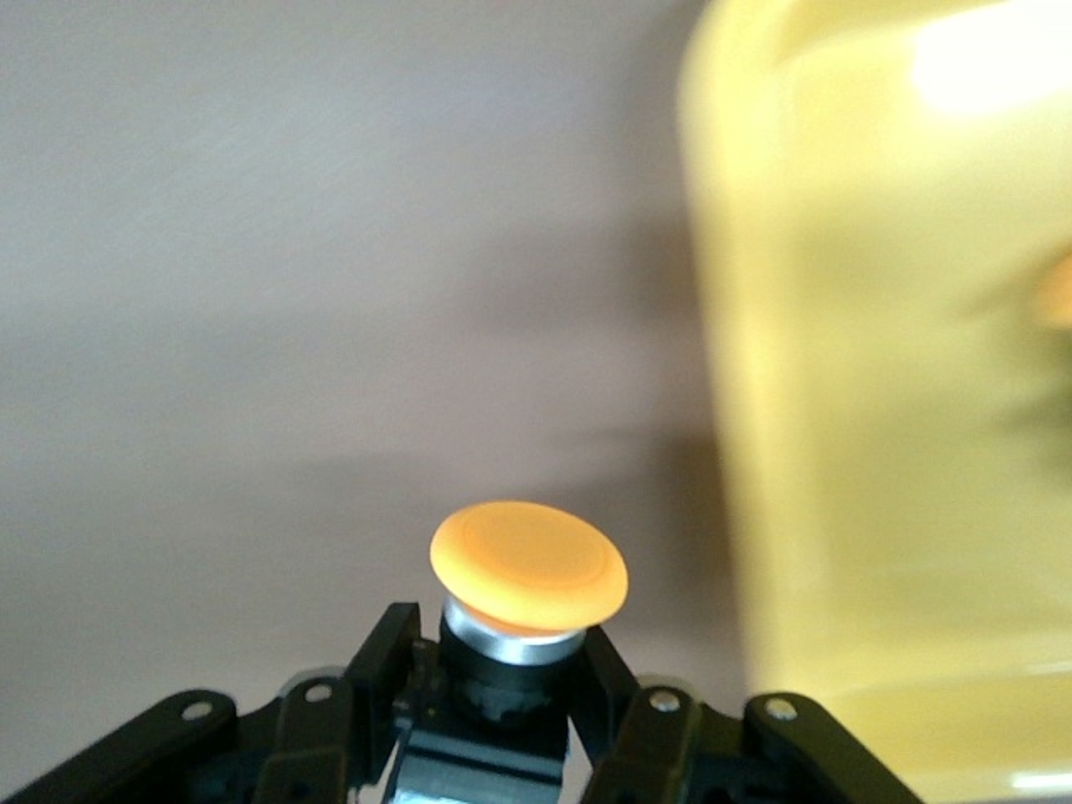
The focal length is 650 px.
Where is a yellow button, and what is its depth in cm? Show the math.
Location: (526, 565)
Opposite edges: (433, 542), (627, 591)
Size in pixels = √((627 - 433)² + (591 - 542)²) = 200 px
Real size ≈ 3.8 cm
Distance from the camera = focal length · real size / size in pixels = 650 · 3.8 / 200 = 12.3 cm
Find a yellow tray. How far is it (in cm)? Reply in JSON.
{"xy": [880, 143], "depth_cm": 18.2}
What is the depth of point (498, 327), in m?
0.205
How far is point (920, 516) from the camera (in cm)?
21.5
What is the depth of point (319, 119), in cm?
19.0
